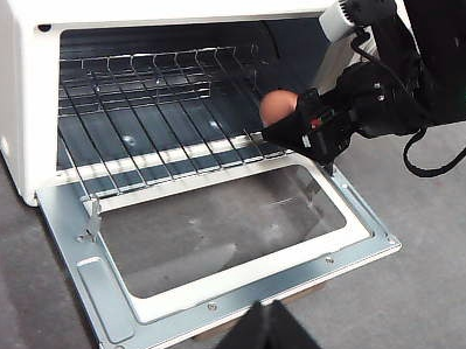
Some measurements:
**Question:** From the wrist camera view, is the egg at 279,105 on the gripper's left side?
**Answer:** No.

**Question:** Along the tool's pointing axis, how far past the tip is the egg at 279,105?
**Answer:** Approximately 40.3 centimeters.

